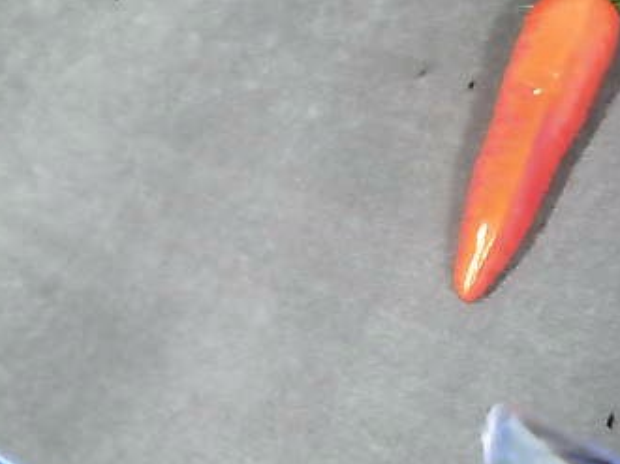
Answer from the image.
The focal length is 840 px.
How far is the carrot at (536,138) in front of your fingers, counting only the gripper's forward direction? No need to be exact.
23 cm
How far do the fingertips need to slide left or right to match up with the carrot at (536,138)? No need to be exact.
14 cm to the right
